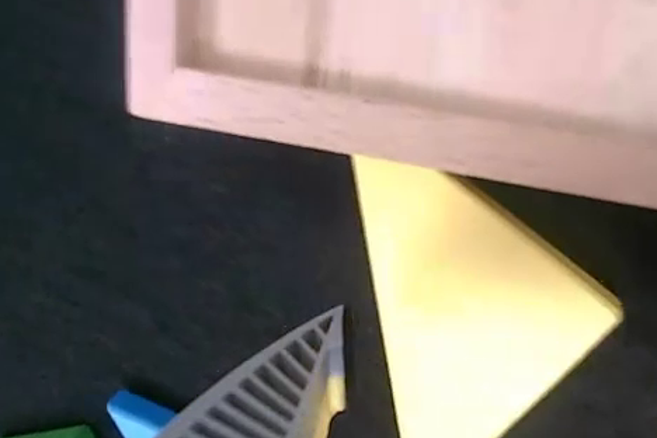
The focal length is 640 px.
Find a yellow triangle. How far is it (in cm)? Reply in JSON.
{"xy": [468, 306], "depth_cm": 13.3}
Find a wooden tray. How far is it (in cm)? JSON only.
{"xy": [440, 134], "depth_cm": 12.4}
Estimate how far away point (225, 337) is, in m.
0.157
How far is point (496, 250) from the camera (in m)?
0.129
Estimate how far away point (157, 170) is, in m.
0.146
